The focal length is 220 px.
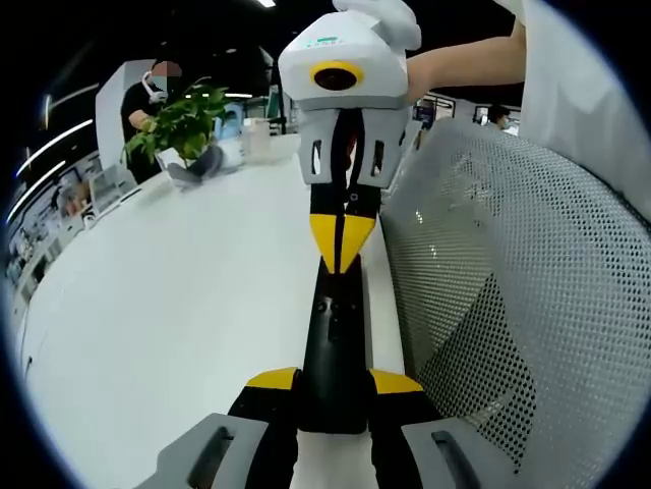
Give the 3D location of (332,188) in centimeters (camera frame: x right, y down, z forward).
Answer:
(-0.4, -5.1, 14.0)

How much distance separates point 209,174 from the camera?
48.9cm

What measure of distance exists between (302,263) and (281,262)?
22 mm

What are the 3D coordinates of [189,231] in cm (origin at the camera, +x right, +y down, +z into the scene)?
(-22.5, -4.9, 26.8)

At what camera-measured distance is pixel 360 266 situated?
180 mm

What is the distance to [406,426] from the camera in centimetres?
4.9

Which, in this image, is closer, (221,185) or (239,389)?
(239,389)

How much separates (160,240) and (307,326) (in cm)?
28.9

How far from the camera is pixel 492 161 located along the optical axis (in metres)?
0.129

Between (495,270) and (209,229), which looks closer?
(495,270)

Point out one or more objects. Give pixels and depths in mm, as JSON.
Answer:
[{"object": "white tabletop", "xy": [172, 295], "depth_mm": 170}, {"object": "potted plant", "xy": [182, 121], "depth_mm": 368}, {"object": "black remote control", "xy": [334, 336], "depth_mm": 126}]

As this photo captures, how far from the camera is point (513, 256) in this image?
0.107 metres

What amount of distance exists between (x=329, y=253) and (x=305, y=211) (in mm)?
165

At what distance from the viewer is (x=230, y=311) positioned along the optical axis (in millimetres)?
162

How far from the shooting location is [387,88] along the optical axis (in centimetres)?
9.0

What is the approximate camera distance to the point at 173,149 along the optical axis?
422 millimetres

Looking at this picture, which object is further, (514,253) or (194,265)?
(194,265)

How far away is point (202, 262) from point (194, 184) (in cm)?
40.1
